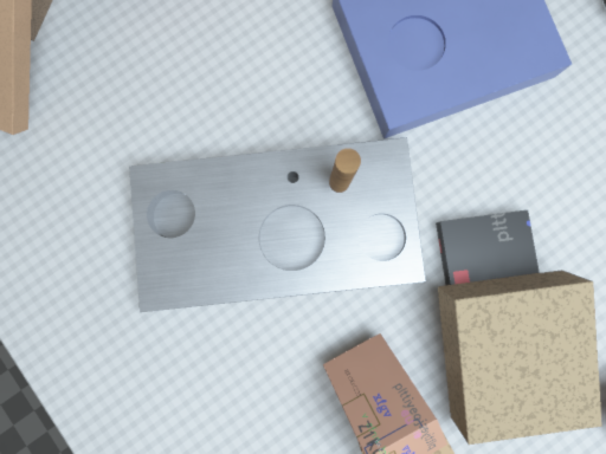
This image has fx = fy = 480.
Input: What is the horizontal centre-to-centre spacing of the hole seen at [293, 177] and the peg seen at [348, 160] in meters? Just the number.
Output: 0.032
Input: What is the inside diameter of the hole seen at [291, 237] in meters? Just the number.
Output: 0.045
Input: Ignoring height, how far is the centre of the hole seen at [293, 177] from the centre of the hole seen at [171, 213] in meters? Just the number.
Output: 0.086
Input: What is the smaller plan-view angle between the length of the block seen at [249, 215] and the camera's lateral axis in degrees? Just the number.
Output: 6
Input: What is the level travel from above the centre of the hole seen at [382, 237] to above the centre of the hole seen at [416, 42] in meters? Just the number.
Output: 0.137
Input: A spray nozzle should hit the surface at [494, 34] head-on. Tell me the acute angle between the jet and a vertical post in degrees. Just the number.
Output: 0
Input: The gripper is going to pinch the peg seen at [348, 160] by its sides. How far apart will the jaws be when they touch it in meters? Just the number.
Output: 0.014
